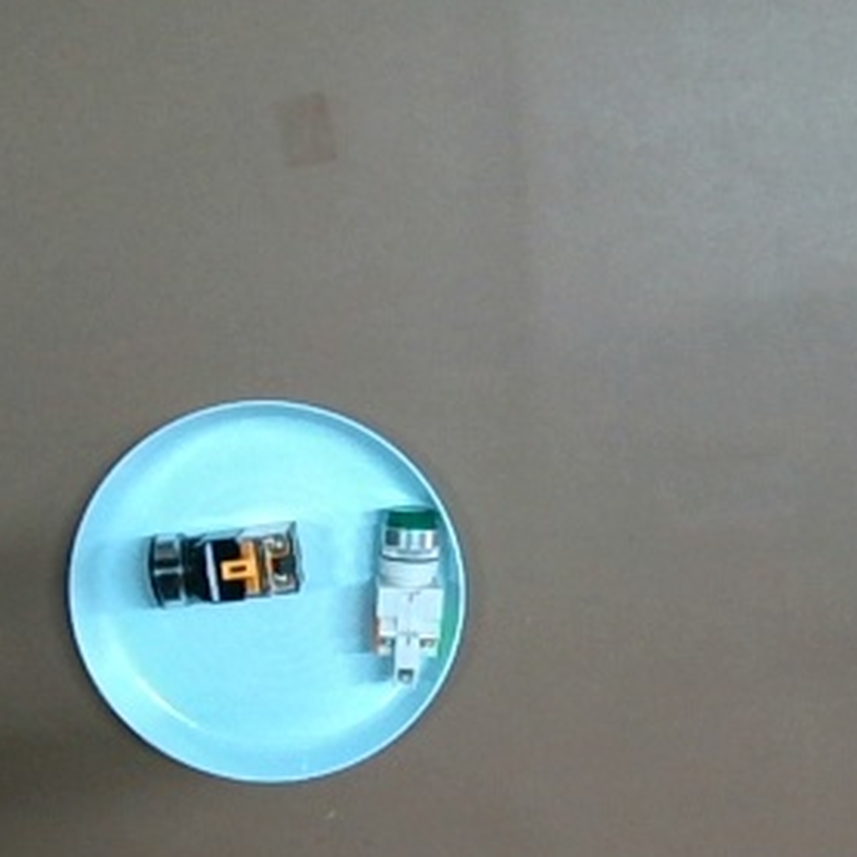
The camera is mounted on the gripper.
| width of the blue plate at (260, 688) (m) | 0.187 |
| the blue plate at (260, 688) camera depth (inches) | 23.1 |
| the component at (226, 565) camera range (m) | 0.544 |
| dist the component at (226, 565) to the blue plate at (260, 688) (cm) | 7.5 |
